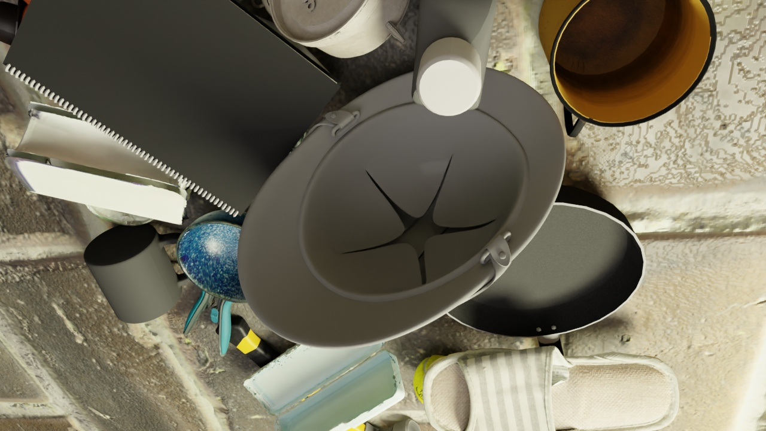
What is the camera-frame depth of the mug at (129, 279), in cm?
62.8
